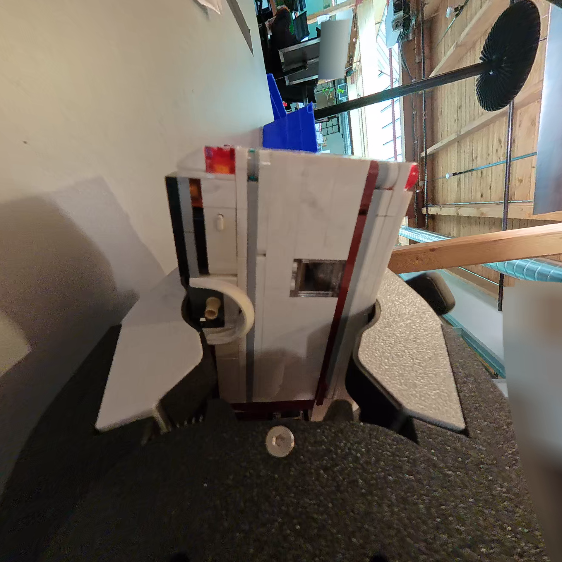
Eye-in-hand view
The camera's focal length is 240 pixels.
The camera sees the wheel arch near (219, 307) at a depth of 9.2 centimetres.
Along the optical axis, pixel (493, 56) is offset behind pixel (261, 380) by 108.4 centimetres.
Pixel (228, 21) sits 34.7 centimetres from the camera.
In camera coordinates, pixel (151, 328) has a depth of 8.2 centimetres.
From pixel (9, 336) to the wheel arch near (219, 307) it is 6.8 centimetres.
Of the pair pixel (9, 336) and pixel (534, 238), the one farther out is pixel (534, 238).
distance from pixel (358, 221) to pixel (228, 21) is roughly 46.3 centimetres
